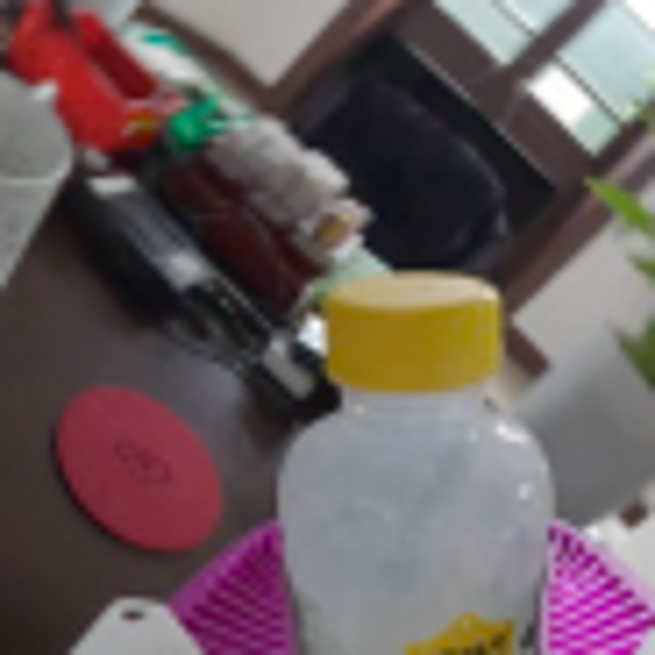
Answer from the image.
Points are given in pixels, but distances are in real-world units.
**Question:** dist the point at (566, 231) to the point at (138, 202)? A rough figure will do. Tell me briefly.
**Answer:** Somewhere around 304 centimeters.

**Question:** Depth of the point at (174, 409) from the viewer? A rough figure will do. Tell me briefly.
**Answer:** It's about 33 centimeters away.

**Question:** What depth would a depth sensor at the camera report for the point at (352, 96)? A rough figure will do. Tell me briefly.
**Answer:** Looks like 95 centimeters.

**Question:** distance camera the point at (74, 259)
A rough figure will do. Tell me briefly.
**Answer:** It's about 35 centimeters away.

